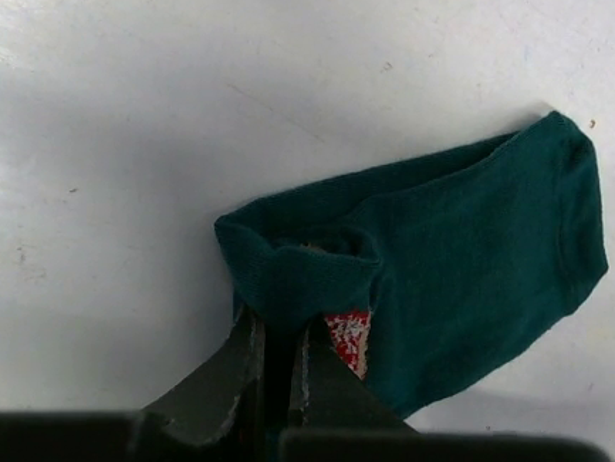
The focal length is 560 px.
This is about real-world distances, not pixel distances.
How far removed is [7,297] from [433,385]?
0.138m

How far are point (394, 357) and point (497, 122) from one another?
3.29 inches

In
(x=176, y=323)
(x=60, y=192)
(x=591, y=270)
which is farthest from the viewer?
(x=591, y=270)

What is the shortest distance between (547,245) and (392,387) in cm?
7.6

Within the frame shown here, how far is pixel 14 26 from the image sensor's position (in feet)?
0.399

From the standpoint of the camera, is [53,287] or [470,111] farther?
[470,111]

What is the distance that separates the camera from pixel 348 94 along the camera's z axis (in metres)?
0.157

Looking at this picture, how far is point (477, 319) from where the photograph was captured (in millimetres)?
194

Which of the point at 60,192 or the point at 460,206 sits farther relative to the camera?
the point at 460,206

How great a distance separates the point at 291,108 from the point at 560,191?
0.103 metres

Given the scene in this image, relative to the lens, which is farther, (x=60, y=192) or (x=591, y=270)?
(x=591, y=270)

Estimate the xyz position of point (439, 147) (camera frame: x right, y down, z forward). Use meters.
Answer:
(0.041, -0.026, 0.175)

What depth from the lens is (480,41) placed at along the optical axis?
0.169 meters

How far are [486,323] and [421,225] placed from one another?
51 millimetres

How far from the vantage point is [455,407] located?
21.5 centimetres

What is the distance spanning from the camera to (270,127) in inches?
5.95

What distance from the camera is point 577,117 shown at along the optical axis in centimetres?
19.4

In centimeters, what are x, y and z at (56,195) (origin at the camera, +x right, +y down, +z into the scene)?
(-6.1, -0.9, 13.5)

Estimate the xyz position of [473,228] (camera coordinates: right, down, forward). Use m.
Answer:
(0.054, -0.001, 0.182)

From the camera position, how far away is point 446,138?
17.5 cm

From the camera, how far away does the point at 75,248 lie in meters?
0.140

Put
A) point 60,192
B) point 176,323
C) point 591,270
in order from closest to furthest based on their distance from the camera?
1. point 60,192
2. point 176,323
3. point 591,270

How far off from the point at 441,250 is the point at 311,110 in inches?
2.47
